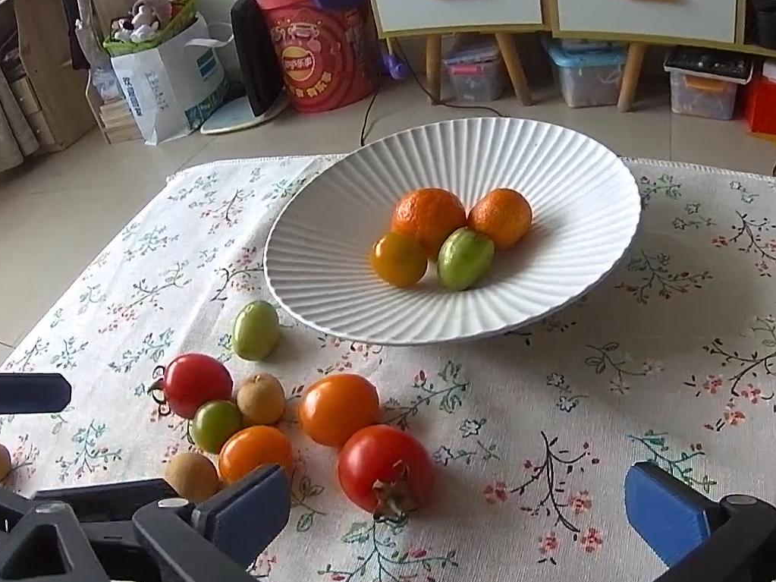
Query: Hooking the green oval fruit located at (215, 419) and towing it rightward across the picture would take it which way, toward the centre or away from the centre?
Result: Toward the centre
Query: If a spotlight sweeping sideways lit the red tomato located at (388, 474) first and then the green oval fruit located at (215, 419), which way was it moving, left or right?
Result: Left
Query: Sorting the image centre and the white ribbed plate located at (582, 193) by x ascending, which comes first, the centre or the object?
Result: The centre
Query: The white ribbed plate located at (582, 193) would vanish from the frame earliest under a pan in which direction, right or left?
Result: Left
